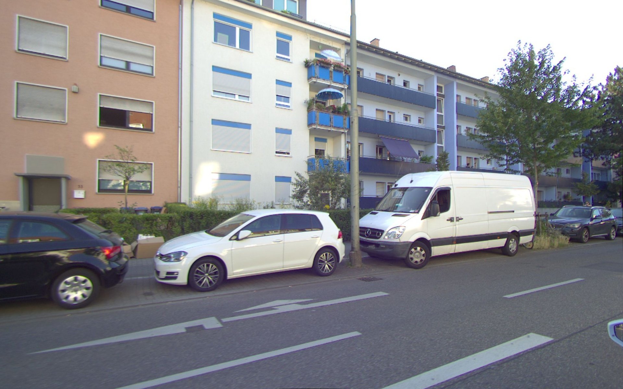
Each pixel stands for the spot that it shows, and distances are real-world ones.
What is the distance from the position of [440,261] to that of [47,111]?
17.0 m

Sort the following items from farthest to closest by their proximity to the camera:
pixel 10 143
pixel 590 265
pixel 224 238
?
pixel 10 143
pixel 590 265
pixel 224 238

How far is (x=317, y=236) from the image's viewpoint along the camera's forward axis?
719 cm

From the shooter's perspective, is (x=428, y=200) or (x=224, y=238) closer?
(x=224, y=238)

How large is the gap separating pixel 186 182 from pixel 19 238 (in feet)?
41.1

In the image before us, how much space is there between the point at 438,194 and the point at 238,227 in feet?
19.7

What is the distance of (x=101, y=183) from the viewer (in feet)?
49.8

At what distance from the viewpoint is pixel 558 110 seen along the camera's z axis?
38.3ft

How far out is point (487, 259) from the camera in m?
9.23

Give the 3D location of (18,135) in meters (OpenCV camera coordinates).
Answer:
(-12.48, -2.52, 13.49)

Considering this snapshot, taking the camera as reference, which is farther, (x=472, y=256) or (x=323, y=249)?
(x=472, y=256)

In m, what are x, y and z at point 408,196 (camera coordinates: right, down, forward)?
(3.02, 0.00, 10.23)

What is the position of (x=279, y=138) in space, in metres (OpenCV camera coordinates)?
(-2.12, -3.47, 19.64)

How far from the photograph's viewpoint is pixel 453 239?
29.3ft

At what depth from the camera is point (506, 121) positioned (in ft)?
39.4

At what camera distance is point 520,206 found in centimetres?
1088

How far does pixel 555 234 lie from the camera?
12.9 metres

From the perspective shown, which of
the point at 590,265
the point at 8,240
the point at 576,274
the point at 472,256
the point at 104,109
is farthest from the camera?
the point at 104,109

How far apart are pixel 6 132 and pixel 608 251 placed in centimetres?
2293

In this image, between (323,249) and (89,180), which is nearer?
(323,249)

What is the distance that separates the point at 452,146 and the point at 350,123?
22692 mm

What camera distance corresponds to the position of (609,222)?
1546 centimetres

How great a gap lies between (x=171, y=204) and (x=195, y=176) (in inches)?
181
